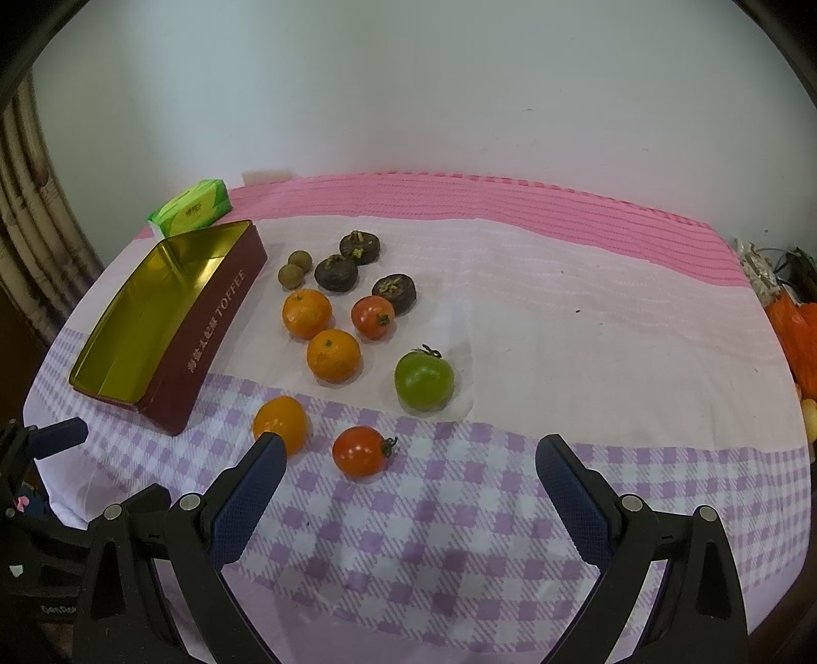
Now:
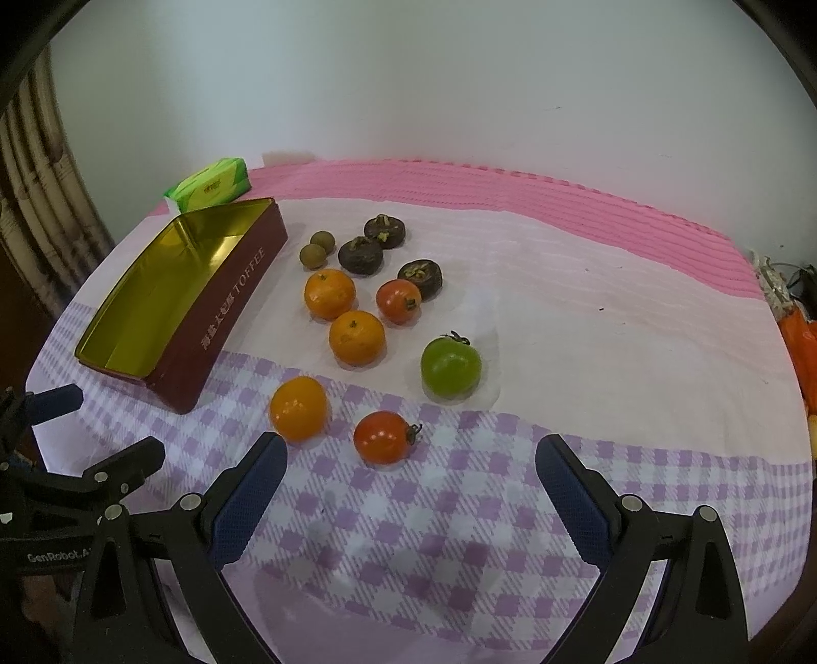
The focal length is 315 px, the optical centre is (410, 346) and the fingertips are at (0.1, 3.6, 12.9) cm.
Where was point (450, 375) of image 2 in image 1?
[422, 388]
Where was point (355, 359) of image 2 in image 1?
[332, 376]
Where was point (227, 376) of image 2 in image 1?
[214, 398]
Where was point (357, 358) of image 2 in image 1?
[334, 376]
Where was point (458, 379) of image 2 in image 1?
[431, 392]
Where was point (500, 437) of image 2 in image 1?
[474, 447]
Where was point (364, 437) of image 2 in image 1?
[342, 452]
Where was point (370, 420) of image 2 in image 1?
[347, 435]
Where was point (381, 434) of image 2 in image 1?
[357, 448]
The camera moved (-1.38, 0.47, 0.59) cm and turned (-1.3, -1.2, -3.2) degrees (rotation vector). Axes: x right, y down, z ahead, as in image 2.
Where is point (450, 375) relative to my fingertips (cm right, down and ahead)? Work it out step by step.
Same point in image 1: (422, 388)
Lens distortion: small
Without the rotation = (422, 388) rotated by (1.3, 1.2, 3.2) degrees = (426, 382)
Shift in x = 426 - 450 = -24 px
Pixels from centre = 426 - 410 = 16 px
Depth = (focal length × move right - pixels from centre × move ahead) / shift = (315 × (-1.38) - 16 × 0.59) / (-24) = (-434.7 - 9.44) / (-24) = -444.14 / (-24) = 18.5 cm
Right of the camera = (x - centre x) × depth / focal length = (450 - 410) × 18.5 / 315 = 2.3 cm
Down from the camera = (y - centre y) × depth / focal length = (375 - 346) × 18.5 / 315 = 1.7 cm
Offset = (right, down, depth) - fingertips = (2.3, 1.7, 18.5) - (0.1, 3.6, 12.9) = (2.2, -1.9, 5.6) cm
Between the fingers? no
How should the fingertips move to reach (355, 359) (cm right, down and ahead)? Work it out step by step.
Same point in image 1: (332, 376)
Lens distortion: too large to triangulate
Estimated depth ≈ 20.6 cm
Right of the camera = (x - centre x) × depth / focal length = (355 - 410) × 20.6 / 315 = -3.6 cm
Down from the camera = (y - centre y) × depth / focal length = (359 - 346) × 20.6 / 315 = 0.9 cm
Offset = (right, down, depth) - fingertips = (-3.6, 0.9, 20.6) - (0.1, 3.6, 12.9) = (-3.7, -2.7, 7.7) cm
Between the fingers? no
